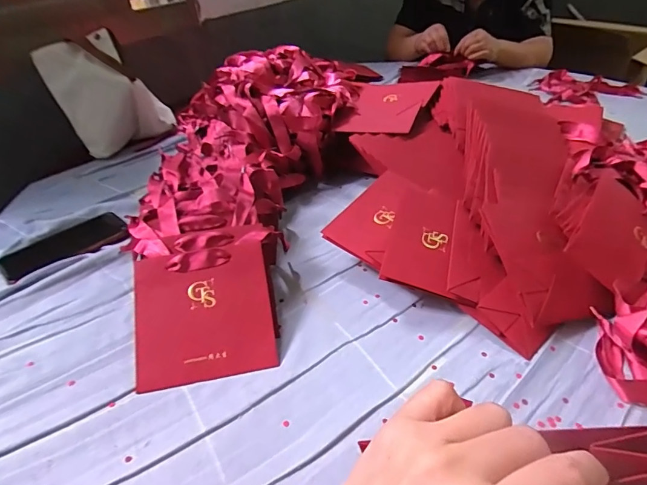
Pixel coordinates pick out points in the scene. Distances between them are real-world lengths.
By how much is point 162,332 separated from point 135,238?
0.132 metres

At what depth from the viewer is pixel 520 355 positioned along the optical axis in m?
0.418

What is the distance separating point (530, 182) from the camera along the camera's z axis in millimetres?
511

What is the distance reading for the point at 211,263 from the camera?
1.513ft

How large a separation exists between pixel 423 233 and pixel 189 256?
268mm

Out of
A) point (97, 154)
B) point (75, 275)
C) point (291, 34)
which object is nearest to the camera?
point (75, 275)

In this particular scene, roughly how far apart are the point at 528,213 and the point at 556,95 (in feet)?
2.042

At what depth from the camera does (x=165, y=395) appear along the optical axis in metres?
0.404

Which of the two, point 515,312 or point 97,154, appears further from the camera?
point 97,154

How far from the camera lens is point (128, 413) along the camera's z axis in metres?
0.393

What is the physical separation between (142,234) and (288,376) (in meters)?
0.243

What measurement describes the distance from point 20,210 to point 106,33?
1.257 ft

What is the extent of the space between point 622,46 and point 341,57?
0.997 m

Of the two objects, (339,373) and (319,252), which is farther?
(319,252)

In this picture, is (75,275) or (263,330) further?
(75,275)

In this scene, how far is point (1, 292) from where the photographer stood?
0.511 metres

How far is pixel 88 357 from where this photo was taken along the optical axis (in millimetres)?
442

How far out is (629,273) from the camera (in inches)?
16.70

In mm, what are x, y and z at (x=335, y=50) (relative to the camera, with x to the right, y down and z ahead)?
(49, -780, 1704)

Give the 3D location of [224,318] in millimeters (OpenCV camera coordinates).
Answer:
(-104, 80, 439)

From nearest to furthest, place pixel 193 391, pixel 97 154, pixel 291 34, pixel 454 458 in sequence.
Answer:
1. pixel 454 458
2. pixel 193 391
3. pixel 97 154
4. pixel 291 34

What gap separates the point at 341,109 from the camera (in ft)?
2.317

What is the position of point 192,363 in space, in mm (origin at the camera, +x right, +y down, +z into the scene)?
(-132, 122, 420)
